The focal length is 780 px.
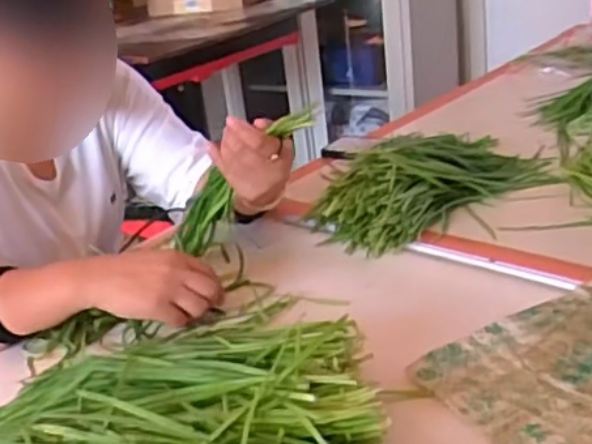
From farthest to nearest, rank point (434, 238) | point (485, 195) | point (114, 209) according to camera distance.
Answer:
point (114, 209), point (485, 195), point (434, 238)

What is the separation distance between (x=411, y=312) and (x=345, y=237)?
16.4cm

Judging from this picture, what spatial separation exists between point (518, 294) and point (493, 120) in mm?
558

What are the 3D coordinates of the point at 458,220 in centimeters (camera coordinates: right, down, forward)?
(18.7, -0.2, 90.1)

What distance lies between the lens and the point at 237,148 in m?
0.779

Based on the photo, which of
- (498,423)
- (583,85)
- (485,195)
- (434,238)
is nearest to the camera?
(498,423)

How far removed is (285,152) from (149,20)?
1.852 m

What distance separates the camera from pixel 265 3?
254.2cm

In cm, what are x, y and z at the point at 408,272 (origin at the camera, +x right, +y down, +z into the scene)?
(11.7, 5.2, 80.9)

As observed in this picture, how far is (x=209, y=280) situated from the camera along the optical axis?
2.472 ft

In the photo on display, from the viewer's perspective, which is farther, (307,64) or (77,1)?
(307,64)

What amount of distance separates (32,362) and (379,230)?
389 millimetres

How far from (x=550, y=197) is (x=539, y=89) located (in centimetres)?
46.2

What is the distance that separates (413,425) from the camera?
59.5 centimetres

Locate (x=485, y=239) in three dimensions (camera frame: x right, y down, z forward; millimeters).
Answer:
(207, 19, 853)

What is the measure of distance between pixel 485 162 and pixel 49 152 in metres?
0.555

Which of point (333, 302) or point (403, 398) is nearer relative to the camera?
point (403, 398)

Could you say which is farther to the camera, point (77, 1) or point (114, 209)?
point (114, 209)

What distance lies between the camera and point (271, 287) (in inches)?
31.81

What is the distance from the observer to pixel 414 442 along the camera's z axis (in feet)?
1.903

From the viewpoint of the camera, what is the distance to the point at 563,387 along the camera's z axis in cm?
60.9

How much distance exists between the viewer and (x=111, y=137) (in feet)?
3.441

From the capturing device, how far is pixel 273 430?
525mm
